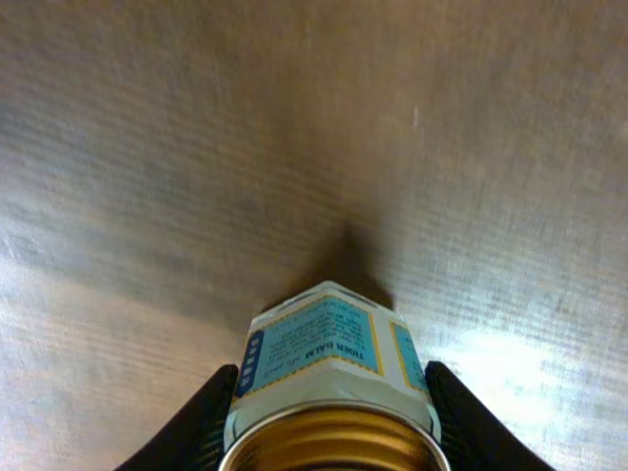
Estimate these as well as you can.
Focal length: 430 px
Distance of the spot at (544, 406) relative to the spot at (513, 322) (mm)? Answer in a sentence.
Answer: The vector from the spot at (513, 322) to the spot at (544, 406) has a length of 35 mm.
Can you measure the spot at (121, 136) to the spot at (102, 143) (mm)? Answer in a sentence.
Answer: The spot at (121, 136) and the spot at (102, 143) sit about 4 mm from each other.
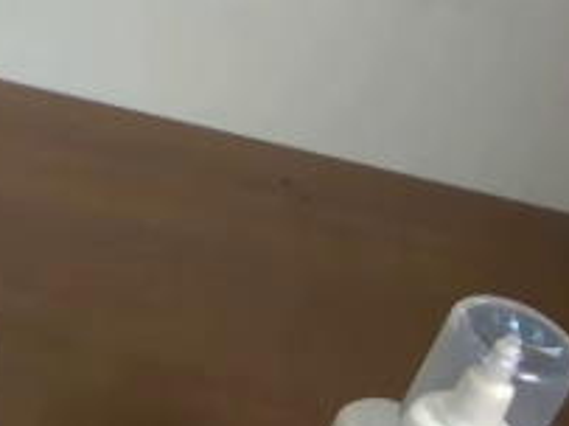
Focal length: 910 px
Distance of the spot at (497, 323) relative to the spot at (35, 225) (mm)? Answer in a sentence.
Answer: The vector from the spot at (35, 225) to the spot at (497, 323) has a length of 296 mm.
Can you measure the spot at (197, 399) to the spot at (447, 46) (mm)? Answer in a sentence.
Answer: The spot at (197, 399) and the spot at (447, 46) sit about 338 mm from each other.
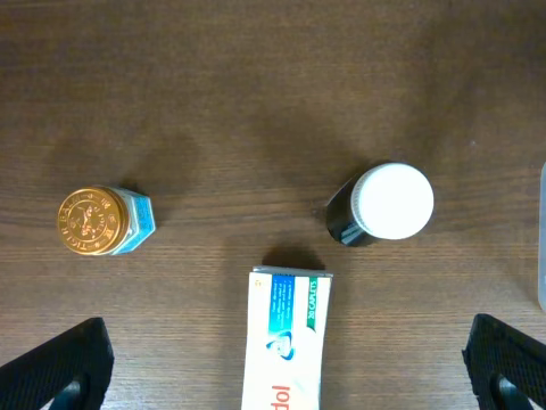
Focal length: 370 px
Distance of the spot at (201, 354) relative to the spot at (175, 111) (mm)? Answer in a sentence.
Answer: The vector from the spot at (175, 111) to the spot at (201, 354) has a length of 172 mm.
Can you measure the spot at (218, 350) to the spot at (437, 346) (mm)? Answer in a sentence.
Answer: The spot at (218, 350) and the spot at (437, 346) sit about 150 mm from each other.
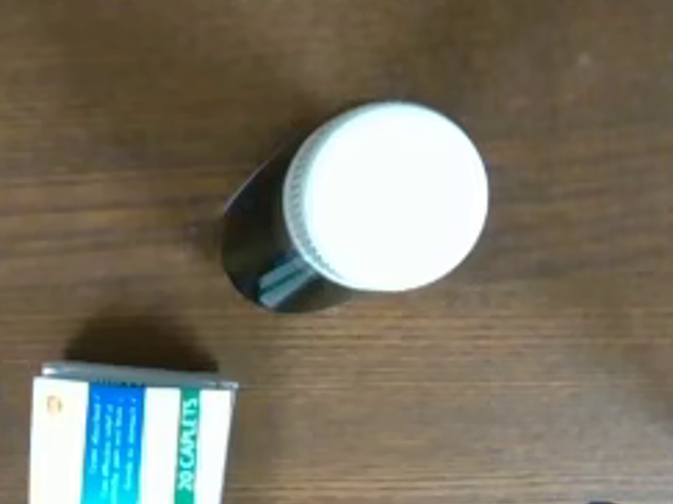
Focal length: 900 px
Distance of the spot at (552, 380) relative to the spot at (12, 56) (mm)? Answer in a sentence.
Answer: The vector from the spot at (12, 56) to the spot at (552, 380) has a length of 176 mm.
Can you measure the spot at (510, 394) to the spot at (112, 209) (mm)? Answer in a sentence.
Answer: The spot at (510, 394) and the spot at (112, 209) sit about 122 mm from each other.
